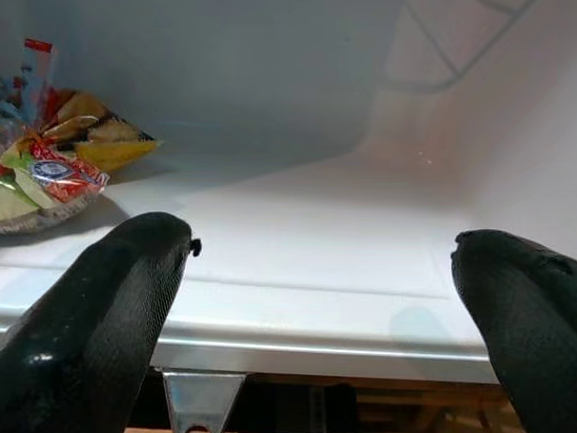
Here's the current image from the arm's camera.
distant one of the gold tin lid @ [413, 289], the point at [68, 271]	no gold tin lid in this image
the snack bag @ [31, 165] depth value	0.217 metres
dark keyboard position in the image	not found
